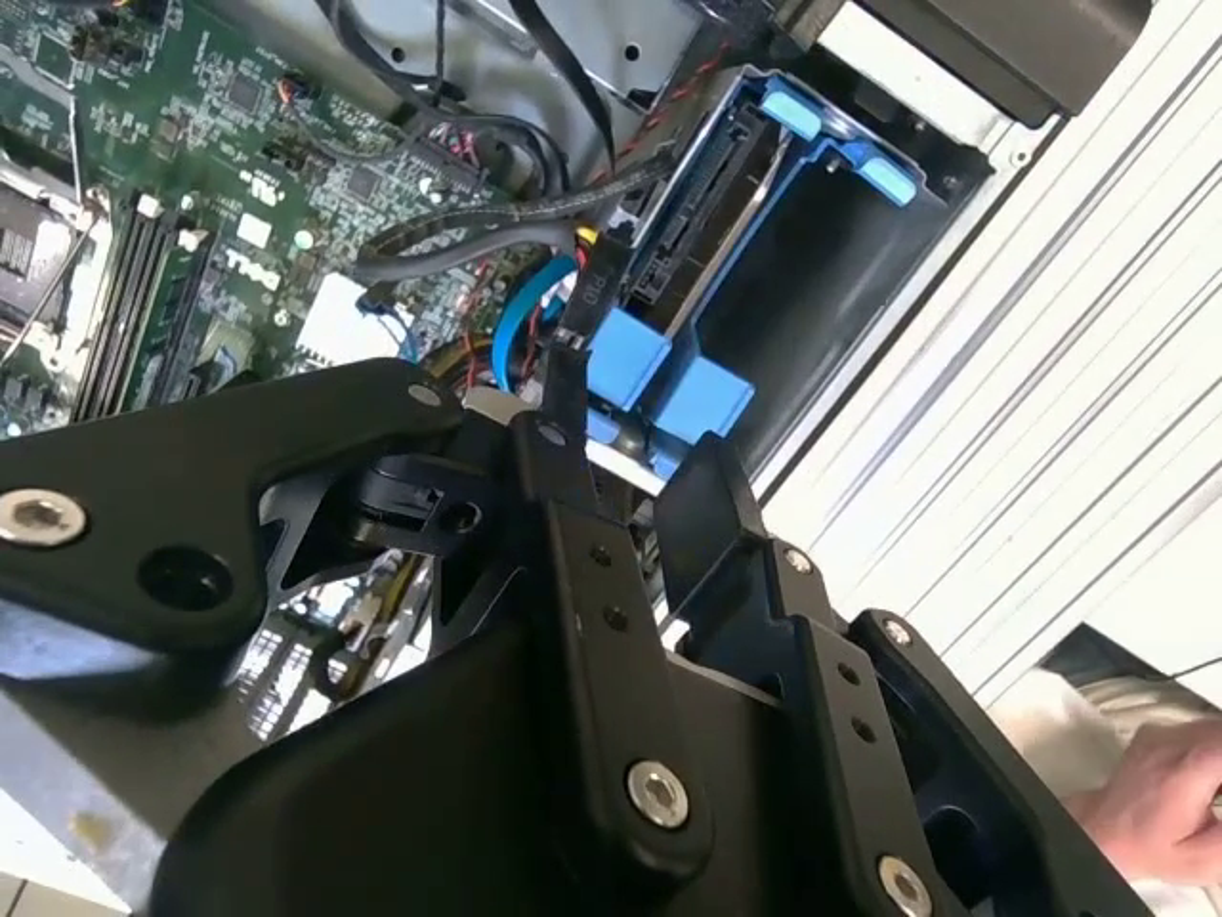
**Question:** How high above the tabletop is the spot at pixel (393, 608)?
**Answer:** Its height is 0.059 m.

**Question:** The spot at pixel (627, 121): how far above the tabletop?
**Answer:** Its height is 0.095 m.

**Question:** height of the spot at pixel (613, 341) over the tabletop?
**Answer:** Its height is 0.158 m.

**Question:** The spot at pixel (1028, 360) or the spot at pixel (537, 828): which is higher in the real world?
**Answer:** The spot at pixel (537, 828) is higher.

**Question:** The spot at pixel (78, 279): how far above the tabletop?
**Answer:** Its height is 0.031 m.

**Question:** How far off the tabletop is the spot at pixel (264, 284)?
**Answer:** Its height is 0.026 m.

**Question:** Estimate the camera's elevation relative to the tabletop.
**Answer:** It's 0.374 m up.

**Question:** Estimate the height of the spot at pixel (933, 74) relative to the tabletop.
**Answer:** Its height is 0.169 m.

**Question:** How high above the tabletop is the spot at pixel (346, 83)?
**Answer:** Its height is 0.015 m.

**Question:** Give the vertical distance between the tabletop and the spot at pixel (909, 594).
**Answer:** It's 0.000 m up.

